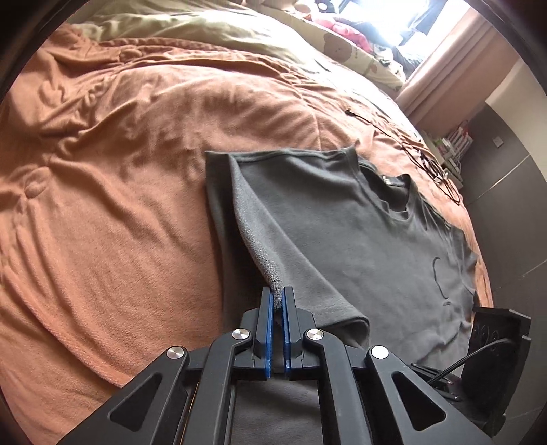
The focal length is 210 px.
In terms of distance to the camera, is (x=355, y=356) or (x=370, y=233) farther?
(x=370, y=233)

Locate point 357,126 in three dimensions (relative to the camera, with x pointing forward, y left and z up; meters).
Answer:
(0.388, -0.179, 0.239)

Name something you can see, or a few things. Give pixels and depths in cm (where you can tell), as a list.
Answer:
- black cable [427, 161]
- orange blanket [120, 171]: 17.7 cm
- grey T-shirt [359, 240]: 24.8 cm

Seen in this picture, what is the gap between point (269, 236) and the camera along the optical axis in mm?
182

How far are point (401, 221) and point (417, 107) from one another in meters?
1.339

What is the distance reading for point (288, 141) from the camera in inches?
10.85

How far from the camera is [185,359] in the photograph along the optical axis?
61 mm

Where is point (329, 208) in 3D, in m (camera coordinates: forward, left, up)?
(0.250, -0.066, 0.034)

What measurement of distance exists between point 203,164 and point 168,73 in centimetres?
19.2

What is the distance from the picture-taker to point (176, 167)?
20.5 centimetres

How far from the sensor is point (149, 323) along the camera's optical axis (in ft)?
0.440

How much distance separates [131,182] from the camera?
0.590ft

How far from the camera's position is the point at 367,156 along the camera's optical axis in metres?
0.327

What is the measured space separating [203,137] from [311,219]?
0.533 ft

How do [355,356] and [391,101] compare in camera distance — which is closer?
[355,356]

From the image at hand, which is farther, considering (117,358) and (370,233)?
(370,233)

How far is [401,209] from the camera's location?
328mm

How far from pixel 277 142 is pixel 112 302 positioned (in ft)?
0.879
